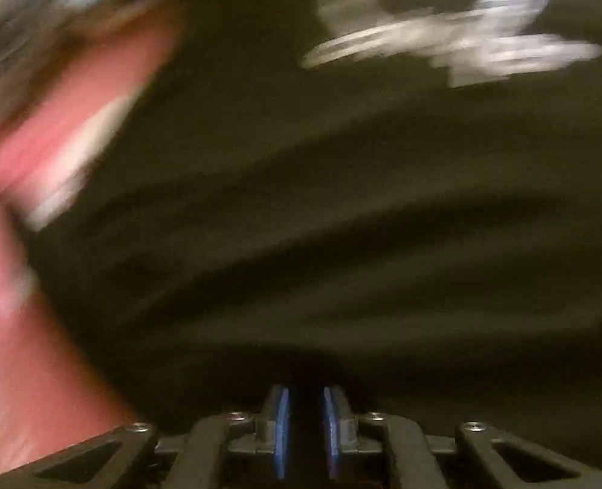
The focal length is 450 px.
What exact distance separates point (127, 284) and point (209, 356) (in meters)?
0.067

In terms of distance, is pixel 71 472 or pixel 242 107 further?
pixel 242 107

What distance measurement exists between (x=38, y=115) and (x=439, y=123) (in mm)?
411

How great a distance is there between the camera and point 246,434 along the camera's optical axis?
0.304 feet

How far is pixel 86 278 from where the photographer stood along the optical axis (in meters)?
0.227

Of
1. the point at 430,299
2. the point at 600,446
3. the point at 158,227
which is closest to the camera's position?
the point at 600,446

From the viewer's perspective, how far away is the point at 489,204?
0.154m

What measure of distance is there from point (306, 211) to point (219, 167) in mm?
62

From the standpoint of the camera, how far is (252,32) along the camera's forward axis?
27.0cm

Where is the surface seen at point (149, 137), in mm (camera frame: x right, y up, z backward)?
(-93, 67, -261)

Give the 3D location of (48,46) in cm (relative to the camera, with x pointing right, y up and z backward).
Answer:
(-30.7, 25.0, -44.9)

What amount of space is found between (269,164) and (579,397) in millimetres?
162

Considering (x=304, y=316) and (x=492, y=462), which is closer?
(x=492, y=462)

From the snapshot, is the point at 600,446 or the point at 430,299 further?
the point at 430,299

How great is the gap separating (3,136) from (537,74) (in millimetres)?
532

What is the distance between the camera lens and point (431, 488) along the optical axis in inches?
2.41

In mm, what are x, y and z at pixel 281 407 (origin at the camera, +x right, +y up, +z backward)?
(-5, -40, -106)

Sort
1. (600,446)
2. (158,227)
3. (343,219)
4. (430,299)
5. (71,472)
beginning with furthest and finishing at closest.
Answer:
(158,227)
(343,219)
(430,299)
(600,446)
(71,472)

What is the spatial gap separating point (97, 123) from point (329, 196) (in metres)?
0.227

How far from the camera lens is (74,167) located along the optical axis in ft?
0.976

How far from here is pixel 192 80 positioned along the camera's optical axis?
271 mm

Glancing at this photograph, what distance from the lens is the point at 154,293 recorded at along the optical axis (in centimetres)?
19.8

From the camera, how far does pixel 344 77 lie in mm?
219
